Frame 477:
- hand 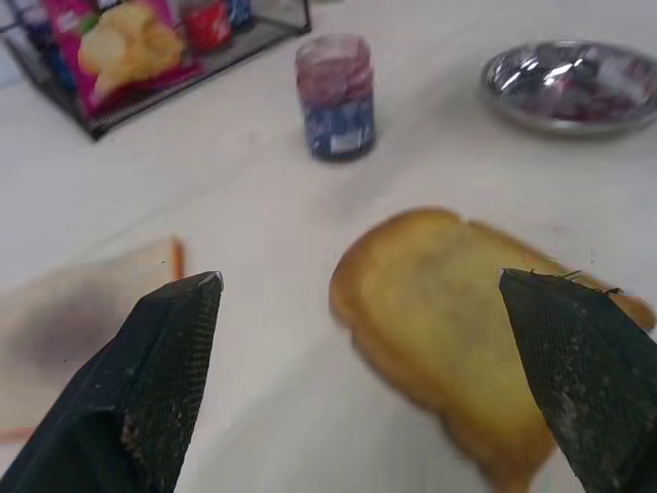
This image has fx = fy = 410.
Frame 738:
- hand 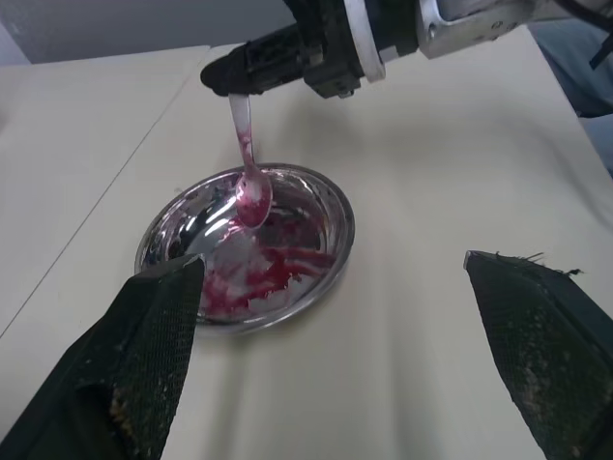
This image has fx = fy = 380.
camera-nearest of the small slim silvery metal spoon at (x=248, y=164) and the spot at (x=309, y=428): the spot at (x=309, y=428)
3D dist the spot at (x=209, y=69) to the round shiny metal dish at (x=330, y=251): 136 mm
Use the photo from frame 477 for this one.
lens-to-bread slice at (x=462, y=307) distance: 203 mm
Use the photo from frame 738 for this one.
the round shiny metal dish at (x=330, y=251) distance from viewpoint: 234 mm
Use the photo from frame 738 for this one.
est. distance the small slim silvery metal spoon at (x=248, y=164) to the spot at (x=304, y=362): 137 mm
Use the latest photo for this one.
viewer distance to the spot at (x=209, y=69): 237 mm
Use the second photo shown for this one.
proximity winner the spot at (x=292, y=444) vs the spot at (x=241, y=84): the spot at (x=292, y=444)
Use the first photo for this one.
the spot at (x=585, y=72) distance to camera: 351 mm
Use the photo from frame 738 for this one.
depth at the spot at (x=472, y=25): 190 mm
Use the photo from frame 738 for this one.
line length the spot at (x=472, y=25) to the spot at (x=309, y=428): 213 mm
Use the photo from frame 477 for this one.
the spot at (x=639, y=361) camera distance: 59 mm
